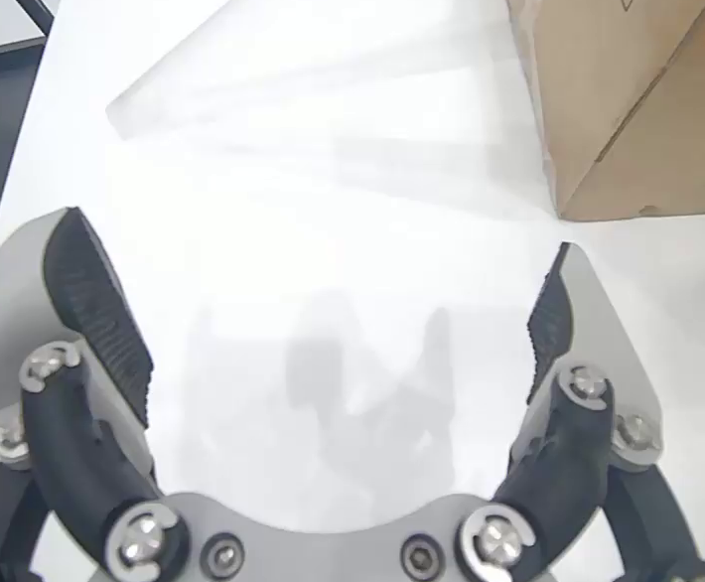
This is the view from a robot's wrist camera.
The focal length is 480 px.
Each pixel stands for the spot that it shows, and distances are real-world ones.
> How distant is the spot at (581, 447) from the spot at (302, 490)?
0.164 m.
> How far off is the spot at (360, 243) from the spot at (257, 114)?
0.108 m.
> How far from the spot at (218, 346) is the spot at (163, 214)?
0.086 m.
